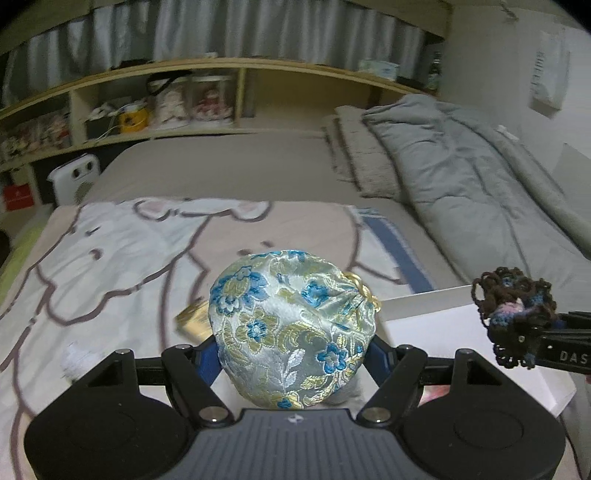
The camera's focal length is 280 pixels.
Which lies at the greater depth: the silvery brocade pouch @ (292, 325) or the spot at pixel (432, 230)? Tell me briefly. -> The spot at pixel (432, 230) is further away.
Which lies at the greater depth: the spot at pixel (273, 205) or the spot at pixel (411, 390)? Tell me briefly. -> The spot at pixel (273, 205) is further away.
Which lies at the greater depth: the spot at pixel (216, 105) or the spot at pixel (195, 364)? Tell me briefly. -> The spot at pixel (216, 105) is further away.
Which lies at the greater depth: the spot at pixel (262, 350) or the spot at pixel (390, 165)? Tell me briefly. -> The spot at pixel (390, 165) is further away.
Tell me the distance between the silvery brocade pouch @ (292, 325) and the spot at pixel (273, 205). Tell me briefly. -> 47.3 cm or so.
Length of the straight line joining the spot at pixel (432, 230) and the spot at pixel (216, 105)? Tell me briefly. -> roughly 89.0 cm
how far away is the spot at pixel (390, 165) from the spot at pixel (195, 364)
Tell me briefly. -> The distance is about 77.9 cm.
